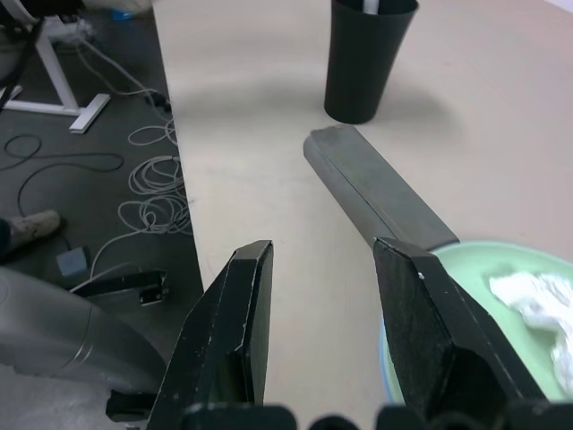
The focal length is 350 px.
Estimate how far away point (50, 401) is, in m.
0.77
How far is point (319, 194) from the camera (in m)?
0.28
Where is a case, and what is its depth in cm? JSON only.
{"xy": [376, 194], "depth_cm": 25.5}
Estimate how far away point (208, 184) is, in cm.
28.3
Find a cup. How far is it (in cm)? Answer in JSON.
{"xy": [365, 56], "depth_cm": 30.0}
